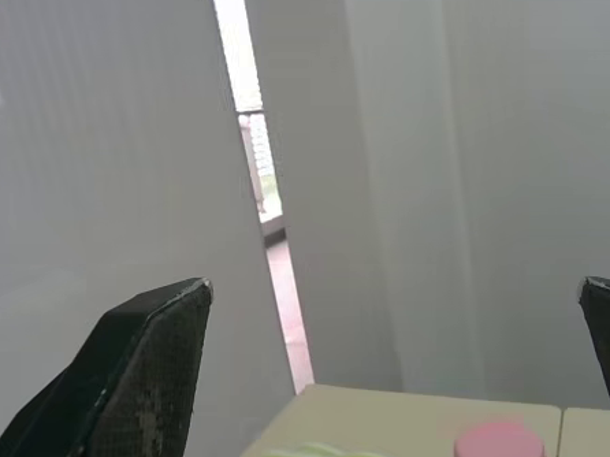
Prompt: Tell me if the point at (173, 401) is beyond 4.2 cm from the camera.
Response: Yes

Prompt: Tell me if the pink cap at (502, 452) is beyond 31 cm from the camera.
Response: No

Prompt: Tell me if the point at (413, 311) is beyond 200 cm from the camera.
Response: No

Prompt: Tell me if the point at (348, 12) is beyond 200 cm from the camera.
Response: No

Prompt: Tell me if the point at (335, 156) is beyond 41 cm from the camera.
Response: Yes

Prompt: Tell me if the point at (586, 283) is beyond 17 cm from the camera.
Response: No

